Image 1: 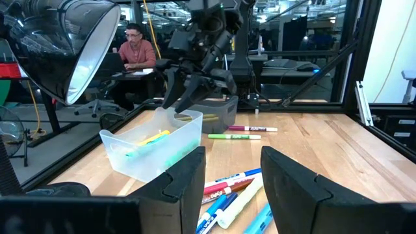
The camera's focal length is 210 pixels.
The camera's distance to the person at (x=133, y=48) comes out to eight feet.
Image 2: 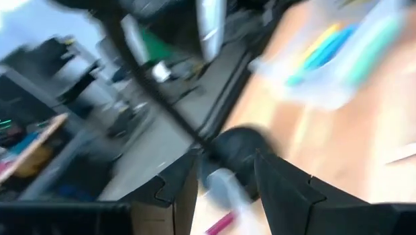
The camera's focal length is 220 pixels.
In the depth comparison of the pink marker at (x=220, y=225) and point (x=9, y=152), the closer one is the pink marker at (x=220, y=225).
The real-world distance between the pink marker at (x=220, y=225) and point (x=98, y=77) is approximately eleven feet.
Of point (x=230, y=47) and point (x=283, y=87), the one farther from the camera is point (x=230, y=47).
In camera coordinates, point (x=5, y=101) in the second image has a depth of eight feet.
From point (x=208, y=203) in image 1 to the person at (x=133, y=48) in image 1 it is eight feet.
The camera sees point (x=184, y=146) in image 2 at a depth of seven feet.
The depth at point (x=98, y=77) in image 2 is ten feet.
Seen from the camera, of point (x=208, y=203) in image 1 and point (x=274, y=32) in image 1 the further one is point (x=274, y=32) in image 1.
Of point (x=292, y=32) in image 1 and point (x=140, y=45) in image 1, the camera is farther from point (x=292, y=32) in image 1.
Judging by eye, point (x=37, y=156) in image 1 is seven feet from the camera.
